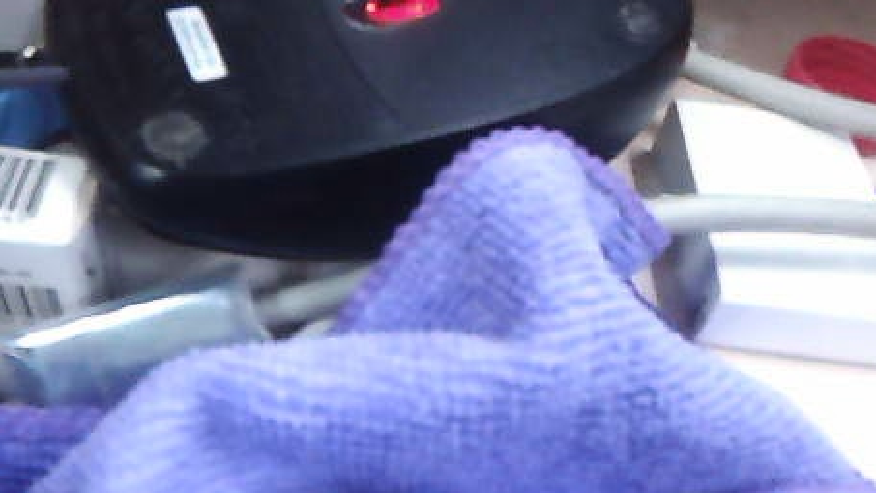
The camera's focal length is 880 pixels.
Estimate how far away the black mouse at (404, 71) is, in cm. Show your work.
Real size ≈ 10.3 cm
Opposite edges: (68, 111), (690, 38)
Size in pixels = sqrt((690 - 68)^2 + (111 - 38)^2) = 626 px
Distance from the camera = focal length * real size / size in pixels = 880 * 10.3 / 626 = 14.5 cm
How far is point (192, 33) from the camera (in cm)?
13.2
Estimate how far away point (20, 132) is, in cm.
14.5
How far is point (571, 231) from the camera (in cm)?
10.6
